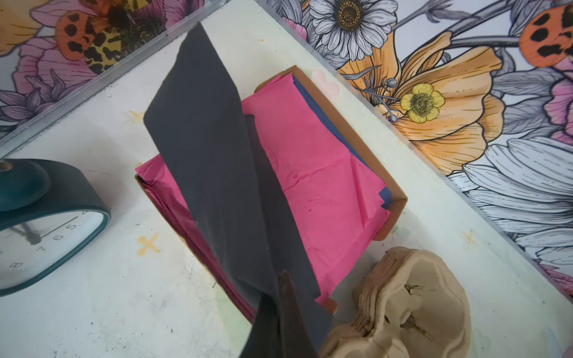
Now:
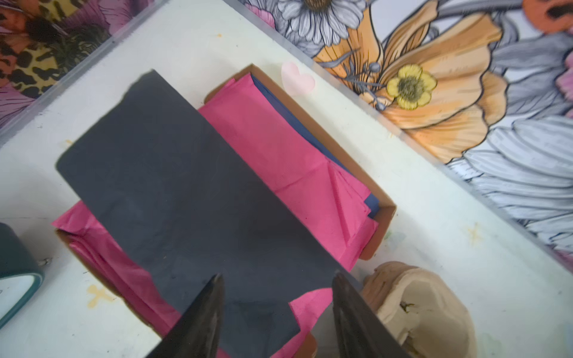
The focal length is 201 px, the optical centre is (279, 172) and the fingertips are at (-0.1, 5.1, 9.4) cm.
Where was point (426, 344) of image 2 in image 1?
[426, 321]
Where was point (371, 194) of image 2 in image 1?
[385, 187]
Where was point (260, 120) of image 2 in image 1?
[297, 113]
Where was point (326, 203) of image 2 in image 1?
[348, 189]
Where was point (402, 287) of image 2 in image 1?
[411, 263]
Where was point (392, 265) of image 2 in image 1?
[401, 248]
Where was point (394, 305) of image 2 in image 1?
[404, 277]
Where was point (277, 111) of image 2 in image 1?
[310, 108]
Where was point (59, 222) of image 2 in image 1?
[140, 169]
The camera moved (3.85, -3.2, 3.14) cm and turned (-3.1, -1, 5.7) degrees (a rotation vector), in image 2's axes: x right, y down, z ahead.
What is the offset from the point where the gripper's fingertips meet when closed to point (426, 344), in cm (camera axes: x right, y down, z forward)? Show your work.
Match in image 1: (426, 321)
Lens distortion: small
Without the rotation = (426, 321) rotated by (3.1, 1, -5.7) degrees = (439, 292)
Parallax in y = 292 - 344 = -52 px
Pixels from centre = 292 - 172 = 120 px
Depth = (focal length * move down - pixels from centre * move ahead) / parallax = (201 * (-3.2) - 120 * 3.14) / (-52) = (-643.2 - 376.8) / (-52) = -1020 / (-52) = 19.6 cm
Right of the camera ≈ 14.3 cm
Down from the camera ≈ 15.7 cm
Offset = (right, down, depth) - fingertips = (14.3, 15.7, 19.6) - (-0.1, 5.1, 9.4) = (14.4, 10.6, 10.2) cm
If I closed now, would that point be between the fingertips? no
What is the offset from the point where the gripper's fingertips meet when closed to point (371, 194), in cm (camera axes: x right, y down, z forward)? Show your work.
Match in image 1: (385, 187)
Lens distortion: small
Without the rotation = (385, 187) rotated by (3.1, 1, -5.7) degrees = (390, 165)
Parallax in y = 165 - 194 = -29 px
Pixels from centre = 165 - 172 = -7 px
Depth = (focal length * move down - pixels from centre * move ahead) / parallax = (201 * (-3.2) - (-7) * 3.14) / (-29) = (-643.2 - (-21.98)) / (-29) = -621.22 / (-29) = 21.4 cm
Right of the camera = (x - centre x) * depth / focal length = (371 - 279) * 21.4 / 201 = 9.8 cm
Down from the camera = (y - centre y) * depth / focal length = (194 - 172) * 21.4 / 201 = 2.3 cm
Offset = (right, down, depth) - fingertips = (9.8, 2.3, 21.4) - (-0.1, 5.1, 9.4) = (9.9, -2.8, 12.0) cm
If I closed now, would that point be between the fingertips? no
